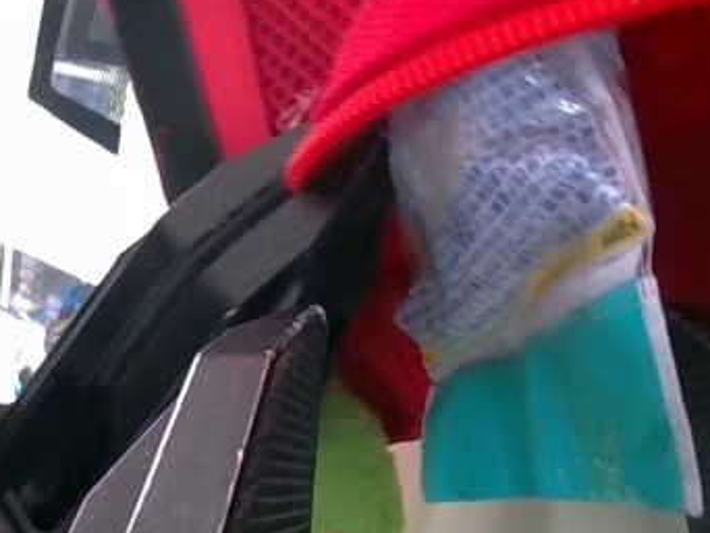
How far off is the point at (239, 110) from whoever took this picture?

14.2 centimeters

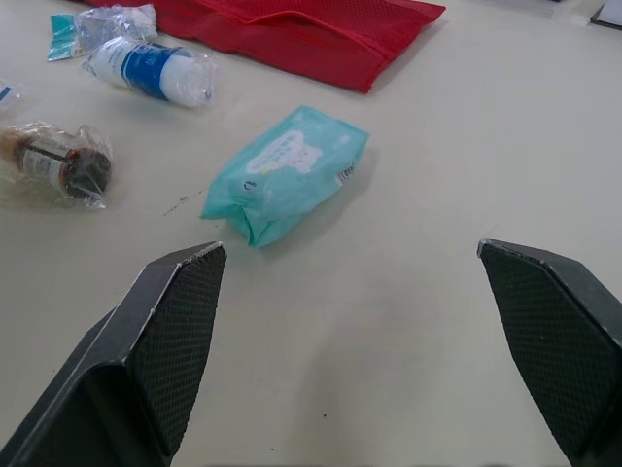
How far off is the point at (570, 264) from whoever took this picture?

7.5 centimeters

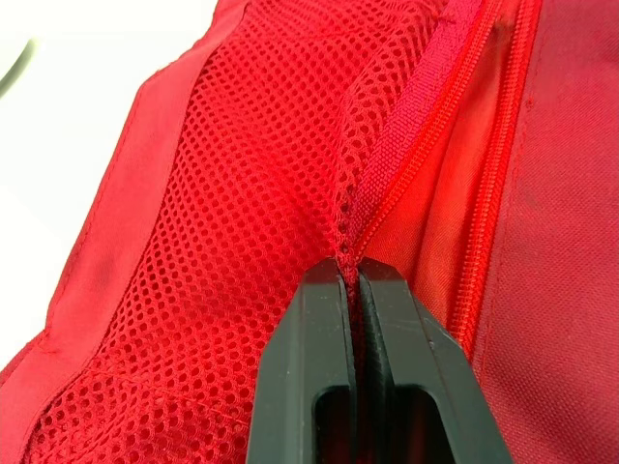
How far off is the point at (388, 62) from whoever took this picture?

10.5 centimeters

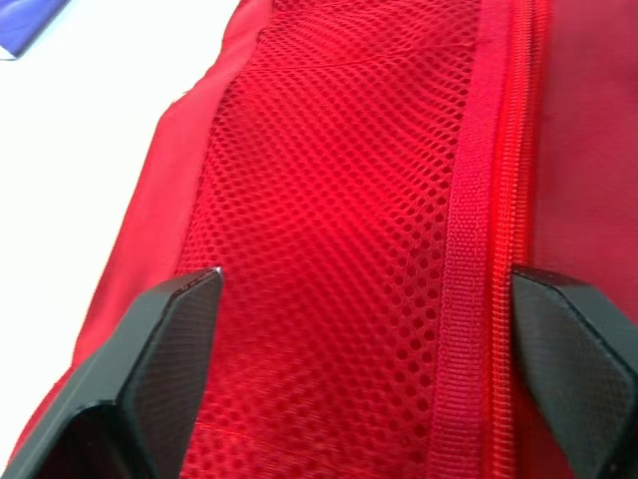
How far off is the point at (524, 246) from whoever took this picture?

9.9 centimeters

